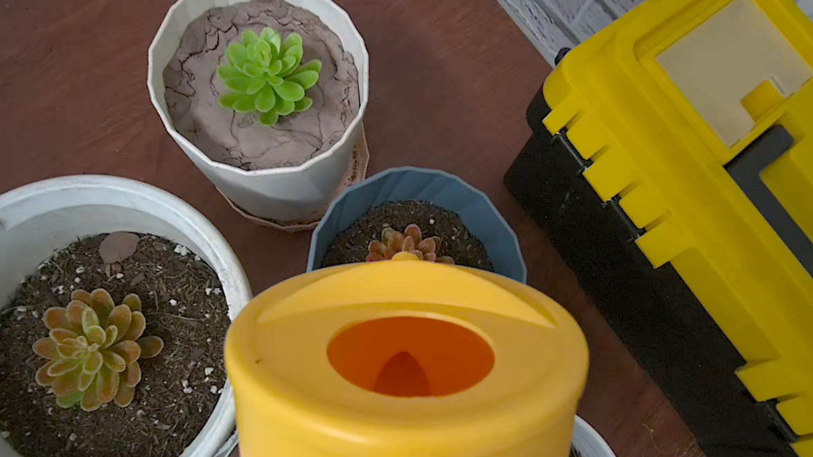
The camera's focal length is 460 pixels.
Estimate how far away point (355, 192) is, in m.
0.294
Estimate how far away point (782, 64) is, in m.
0.301
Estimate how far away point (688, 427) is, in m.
0.418
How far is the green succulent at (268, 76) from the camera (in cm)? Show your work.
True size: about 6.0 cm
Opposite edges: (220, 65), (311, 86)
Apparent size = sqrt((311 - 220)^2 + (86 - 65)^2) = 93 px
Depth = focal length * true size / apparent size = 460 * 6.0 / 93 = 29.7 cm
